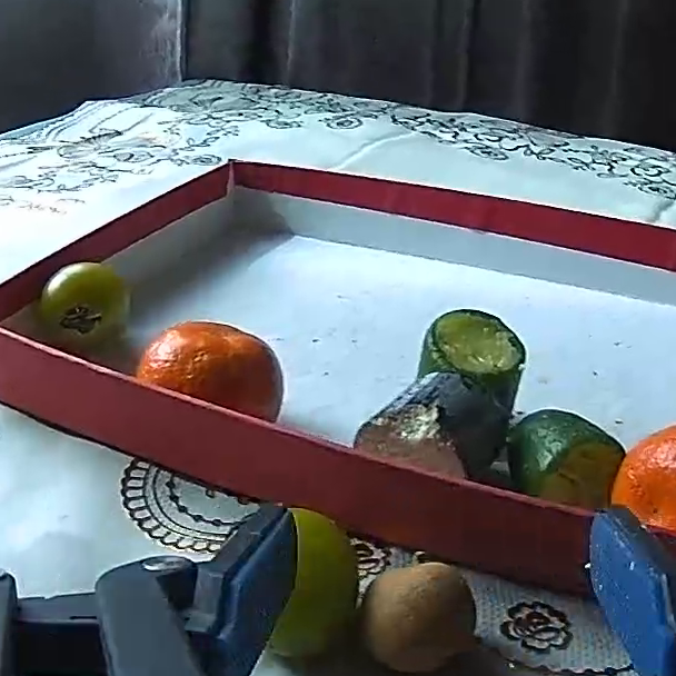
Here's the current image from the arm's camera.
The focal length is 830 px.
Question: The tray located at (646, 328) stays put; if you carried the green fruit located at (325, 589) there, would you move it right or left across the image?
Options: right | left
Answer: right

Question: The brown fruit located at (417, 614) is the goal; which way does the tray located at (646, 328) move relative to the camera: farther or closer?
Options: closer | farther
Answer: closer

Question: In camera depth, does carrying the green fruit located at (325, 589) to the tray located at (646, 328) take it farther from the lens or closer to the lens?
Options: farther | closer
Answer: farther

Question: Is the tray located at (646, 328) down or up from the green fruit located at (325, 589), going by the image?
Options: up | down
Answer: up

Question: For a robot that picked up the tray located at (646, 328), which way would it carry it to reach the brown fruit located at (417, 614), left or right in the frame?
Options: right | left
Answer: left

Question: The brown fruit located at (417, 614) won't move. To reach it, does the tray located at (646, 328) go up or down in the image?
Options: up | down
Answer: down

